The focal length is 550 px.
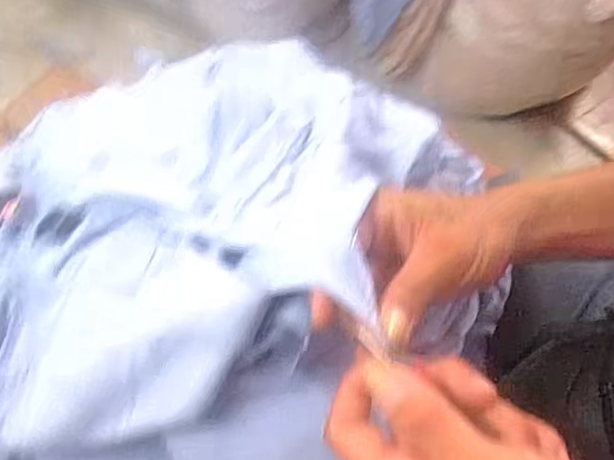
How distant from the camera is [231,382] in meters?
0.325

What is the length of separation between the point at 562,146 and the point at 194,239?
3.692 feet

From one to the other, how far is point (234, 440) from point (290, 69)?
0.310 metres

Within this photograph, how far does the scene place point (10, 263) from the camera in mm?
384

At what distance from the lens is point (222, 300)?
0.308 metres

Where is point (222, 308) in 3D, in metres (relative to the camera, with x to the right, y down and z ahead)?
(-0.046, 0.046, 0.308)

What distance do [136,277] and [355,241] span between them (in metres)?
0.146

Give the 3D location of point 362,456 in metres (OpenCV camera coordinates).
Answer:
(0.025, 0.101, 0.230)

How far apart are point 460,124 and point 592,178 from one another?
0.941m

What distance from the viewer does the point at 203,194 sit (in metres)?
0.369

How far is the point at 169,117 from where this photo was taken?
1.425 feet

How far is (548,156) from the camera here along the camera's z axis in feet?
4.069

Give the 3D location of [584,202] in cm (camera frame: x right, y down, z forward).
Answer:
(17.7, -1.5, 34.3)

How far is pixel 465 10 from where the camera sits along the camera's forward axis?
3.338 ft

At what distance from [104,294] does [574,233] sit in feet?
0.978

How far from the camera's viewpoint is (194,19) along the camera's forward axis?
1334 mm

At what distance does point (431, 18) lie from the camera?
1.120 m

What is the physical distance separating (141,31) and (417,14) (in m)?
0.669
